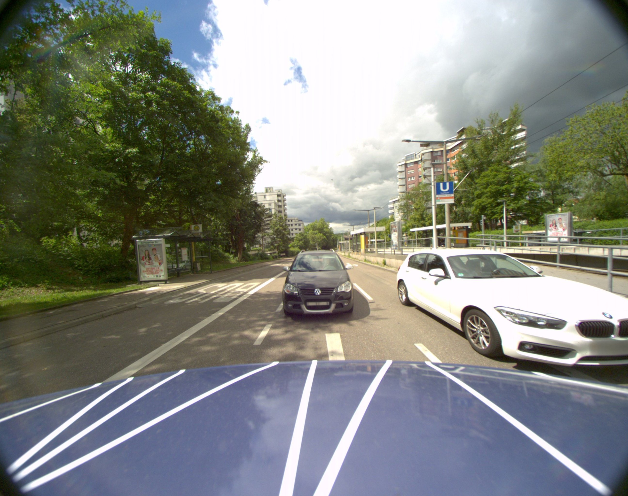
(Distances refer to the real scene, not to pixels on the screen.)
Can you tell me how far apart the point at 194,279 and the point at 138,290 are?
3.94 m

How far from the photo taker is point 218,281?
39.5 ft

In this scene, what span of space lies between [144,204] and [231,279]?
797cm

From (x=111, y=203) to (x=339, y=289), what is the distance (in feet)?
43.3

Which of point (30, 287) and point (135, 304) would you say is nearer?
point (135, 304)

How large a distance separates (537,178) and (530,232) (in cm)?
1984

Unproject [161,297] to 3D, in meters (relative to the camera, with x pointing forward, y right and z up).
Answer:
(7.91, -5.52, -1.70)

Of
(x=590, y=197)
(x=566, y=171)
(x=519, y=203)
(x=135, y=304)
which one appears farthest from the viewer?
(x=519, y=203)

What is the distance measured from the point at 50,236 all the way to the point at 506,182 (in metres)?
60.7

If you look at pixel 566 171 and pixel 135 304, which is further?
pixel 566 171

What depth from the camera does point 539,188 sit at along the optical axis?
3754 cm

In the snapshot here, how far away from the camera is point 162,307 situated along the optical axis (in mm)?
7131

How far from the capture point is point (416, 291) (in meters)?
4.70

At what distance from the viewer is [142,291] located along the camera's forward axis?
9.33 m

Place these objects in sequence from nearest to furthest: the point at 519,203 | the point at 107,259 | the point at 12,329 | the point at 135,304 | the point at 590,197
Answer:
the point at 12,329
the point at 135,304
the point at 107,259
the point at 590,197
the point at 519,203

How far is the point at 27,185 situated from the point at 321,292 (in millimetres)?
7210

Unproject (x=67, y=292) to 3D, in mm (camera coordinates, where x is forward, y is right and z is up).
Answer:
(10092, -11355, -1925)

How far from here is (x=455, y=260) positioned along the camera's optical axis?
4.27 metres

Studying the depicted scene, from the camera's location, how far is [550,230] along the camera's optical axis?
49.5ft

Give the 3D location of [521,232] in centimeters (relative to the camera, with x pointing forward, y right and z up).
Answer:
(2769, 2588, 231)

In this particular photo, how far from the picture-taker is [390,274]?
12935 millimetres

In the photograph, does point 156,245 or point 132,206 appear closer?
point 156,245

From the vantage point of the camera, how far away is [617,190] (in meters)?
27.1
